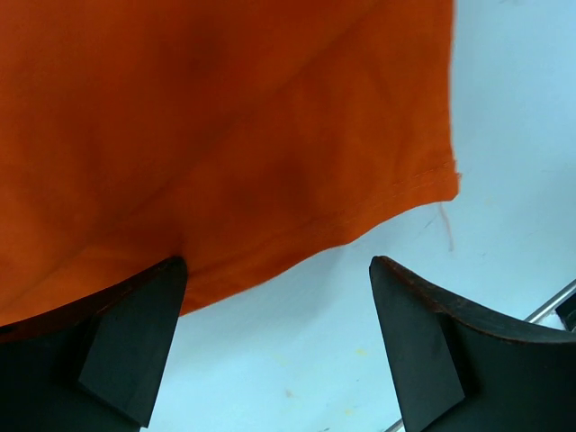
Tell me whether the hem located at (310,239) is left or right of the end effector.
Right.
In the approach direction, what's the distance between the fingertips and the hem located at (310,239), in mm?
12 mm.
